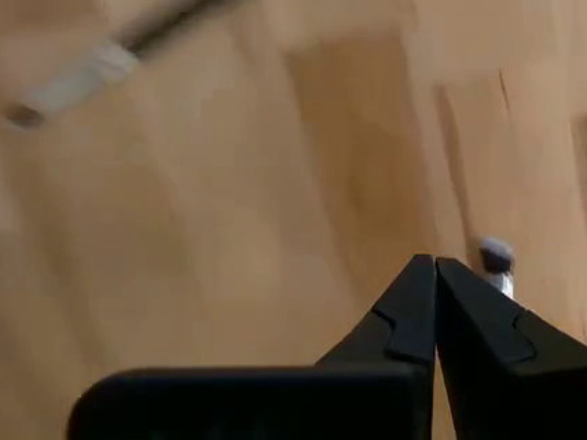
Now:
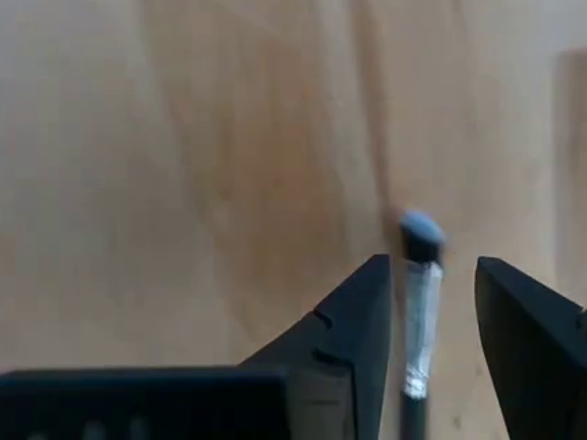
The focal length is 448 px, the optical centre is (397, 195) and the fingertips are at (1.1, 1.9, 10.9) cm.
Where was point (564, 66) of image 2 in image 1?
[580, 122]
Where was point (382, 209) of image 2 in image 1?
[466, 237]
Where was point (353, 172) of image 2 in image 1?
[445, 213]
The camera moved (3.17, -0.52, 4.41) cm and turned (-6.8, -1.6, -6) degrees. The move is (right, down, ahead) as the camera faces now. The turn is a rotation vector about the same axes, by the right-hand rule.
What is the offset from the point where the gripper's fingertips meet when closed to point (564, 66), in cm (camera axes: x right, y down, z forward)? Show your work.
In image 1: (580, 122)
Lens distortion: small
Without the rotation = (580, 122) rotated by (6.8, 1.6, 6) degrees = (609, 86)
Disparity in x = 609 − 564 = 45 px
Pixels from centre = 609 − 397 = 212 px
Depth = (focal length × move right − pixels from centre × move ahead) ÷ disparity = (448 × 3.17 − 212 × 4.41) ÷ 45 = (1420.16 − 934.92) ÷ 45 = 485.24 ÷ 45 = 10.8 cm
Right of the camera = (x − centre x) × depth ÷ focal length = (564 − 397) × 10.8 ÷ 448 = 4.0 cm
Down from the camera = (y − centre y) × depth ÷ focal length = (66 − 195) × 10.8 ÷ 448 = -3.1 cm
From the fingertips = (right, down, depth) − fingertips = (4.0, -3.1, 10.8) − (1.1, 1.9, 10.9) = (2.9, -5.0, -0.1) cm
If I closed now, would that point be between the fingertips? no
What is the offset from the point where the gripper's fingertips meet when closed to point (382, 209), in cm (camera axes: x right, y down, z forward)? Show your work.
In image 1: (466, 237)
Lens distortion: small
Without the rotation = (466, 237) rotated by (6.8, 1.6, 6) degrees = (476, 191)
Disparity in x = 476 − 382 = 94 px
Pixels from centre = 476 − 397 = 79 px
Depth = (focal length × move right − pixels from centre × move ahead) ÷ disparity = (448 × 3.17 − 79 × 4.41) ÷ 94 = (1420.16 − 348.39) ÷ 94 = 1071.77 ÷ 94 = 11.4 cm
Right of the camera = (x − centre x) × depth ÷ focal length = (382 − 397) × 11.4 ÷ 448 = -0.4 cm
Down from the camera = (y − centre y) × depth ÷ focal length = (209 − 195) × 11.4 ÷ 448 = 0.4 cm
From the fingertips = (right, down, depth) − fingertips = (-0.4, 0.4, 11.4) − (1.1, 1.9, 10.9) = (-1.5, -1.5, 0.5) cm
If I closed now, would that point be between the fingertips? maybe
